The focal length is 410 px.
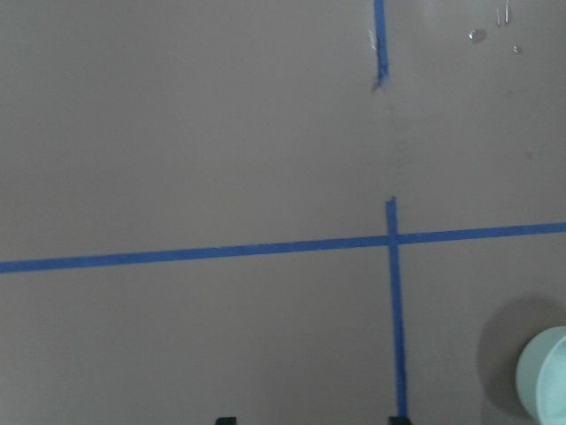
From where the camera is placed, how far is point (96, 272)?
348 millimetres

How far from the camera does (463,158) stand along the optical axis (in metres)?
0.389

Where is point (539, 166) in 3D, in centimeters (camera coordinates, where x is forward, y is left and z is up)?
(39.8, -24.8, 4.7)

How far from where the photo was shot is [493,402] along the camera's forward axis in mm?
389

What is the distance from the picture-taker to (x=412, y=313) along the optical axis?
38.1 cm

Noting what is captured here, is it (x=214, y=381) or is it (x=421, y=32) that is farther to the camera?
(x=421, y=32)

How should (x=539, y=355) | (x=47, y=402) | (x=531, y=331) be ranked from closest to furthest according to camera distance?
(x=47, y=402) → (x=539, y=355) → (x=531, y=331)

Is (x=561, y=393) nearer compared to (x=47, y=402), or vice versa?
(x=47, y=402)

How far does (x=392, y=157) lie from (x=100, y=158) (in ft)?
0.848

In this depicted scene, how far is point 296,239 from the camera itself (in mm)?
369

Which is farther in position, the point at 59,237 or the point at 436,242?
the point at 436,242

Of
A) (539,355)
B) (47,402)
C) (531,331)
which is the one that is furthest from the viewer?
(531,331)

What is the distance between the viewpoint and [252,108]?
14.43 inches

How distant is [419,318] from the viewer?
382 millimetres

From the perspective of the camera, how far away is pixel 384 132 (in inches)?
14.99

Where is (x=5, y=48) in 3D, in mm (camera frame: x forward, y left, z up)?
(342, 232, 139)

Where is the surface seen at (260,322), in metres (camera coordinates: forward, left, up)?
(0.365, 0.020, -0.095)

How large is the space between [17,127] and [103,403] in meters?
0.243

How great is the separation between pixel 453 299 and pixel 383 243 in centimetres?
8.6

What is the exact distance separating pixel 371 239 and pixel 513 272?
14.5 centimetres

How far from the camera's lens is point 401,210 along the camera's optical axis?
15.01 inches

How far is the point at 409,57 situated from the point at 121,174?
0.282 meters

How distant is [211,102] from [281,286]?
6.86 inches
